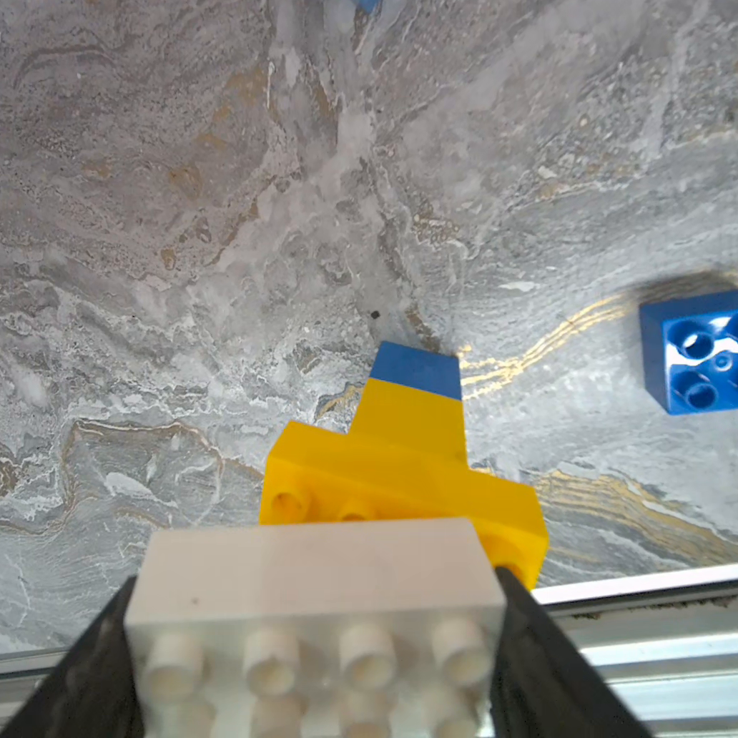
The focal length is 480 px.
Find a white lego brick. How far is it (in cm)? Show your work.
Position in the image: (312, 628)
Endpoints: (125, 628), (500, 628)
Size in pixels = 500 − 125 = 375 px
Actual size ≈ 5.7 cm
Depth = focal length × actual size / size in pixels = 480 × 5.7 / 375 = 7.3 cm
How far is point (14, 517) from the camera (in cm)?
28.2
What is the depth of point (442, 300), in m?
0.188
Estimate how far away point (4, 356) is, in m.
0.253
